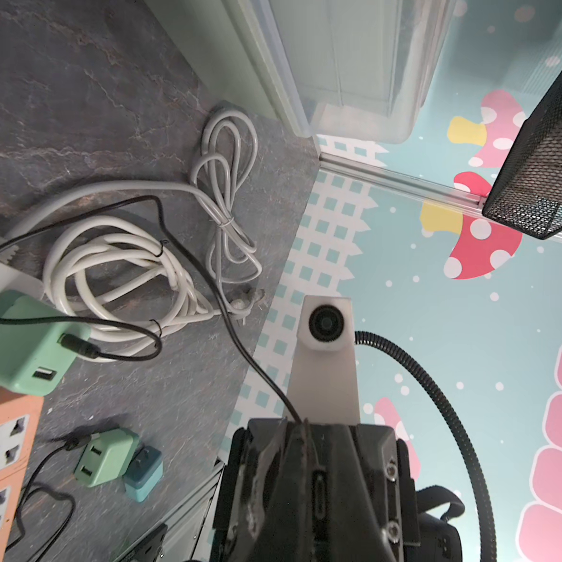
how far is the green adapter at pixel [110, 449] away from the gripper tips 32.8 centimetres
